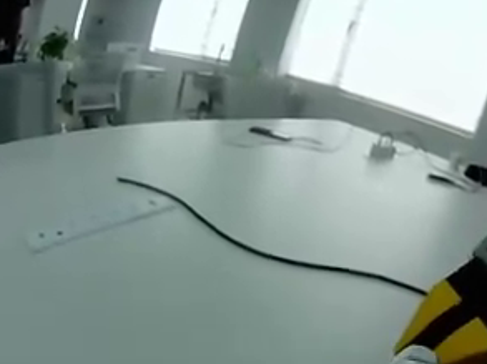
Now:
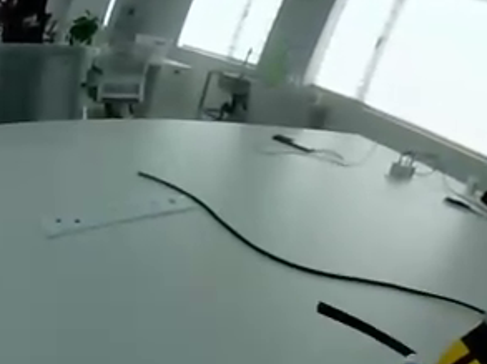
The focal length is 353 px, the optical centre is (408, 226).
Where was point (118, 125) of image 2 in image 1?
[96, 134]
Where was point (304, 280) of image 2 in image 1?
[291, 273]
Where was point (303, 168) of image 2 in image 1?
[283, 158]
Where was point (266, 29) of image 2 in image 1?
[237, 24]
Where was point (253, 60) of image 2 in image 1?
[226, 56]
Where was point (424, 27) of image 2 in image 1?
[395, 7]
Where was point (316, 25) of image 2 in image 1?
[286, 15]
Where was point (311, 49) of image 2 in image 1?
[283, 39]
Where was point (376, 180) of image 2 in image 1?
[357, 163]
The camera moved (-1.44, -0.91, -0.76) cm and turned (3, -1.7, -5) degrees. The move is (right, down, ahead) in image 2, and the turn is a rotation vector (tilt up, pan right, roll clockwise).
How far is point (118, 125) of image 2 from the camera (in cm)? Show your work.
In image 1: (96, 134)
Lens distortion: too large to triangulate
Depth ~ 73.1 cm
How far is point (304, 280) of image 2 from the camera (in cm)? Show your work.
In image 1: (291, 273)
Lens distortion: too large to triangulate
Depth ~ 51.0 cm
